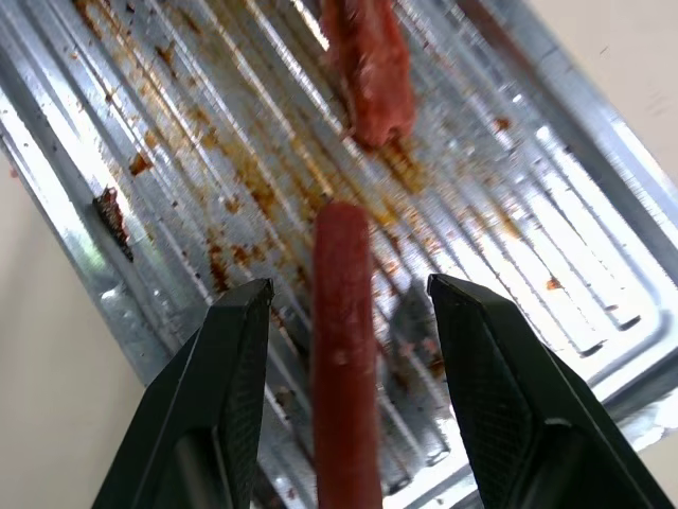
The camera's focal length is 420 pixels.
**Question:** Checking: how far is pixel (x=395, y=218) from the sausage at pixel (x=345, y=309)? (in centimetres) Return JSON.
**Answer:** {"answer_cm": 3.0}

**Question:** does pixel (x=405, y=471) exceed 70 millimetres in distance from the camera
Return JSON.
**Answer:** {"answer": true}

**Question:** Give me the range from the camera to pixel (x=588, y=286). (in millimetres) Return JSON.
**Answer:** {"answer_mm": 116}

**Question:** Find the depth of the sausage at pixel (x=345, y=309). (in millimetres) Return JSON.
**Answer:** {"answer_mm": 105}

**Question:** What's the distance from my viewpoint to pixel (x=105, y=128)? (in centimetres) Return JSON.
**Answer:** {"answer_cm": 12.0}

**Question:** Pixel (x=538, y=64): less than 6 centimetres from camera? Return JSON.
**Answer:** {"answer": false}

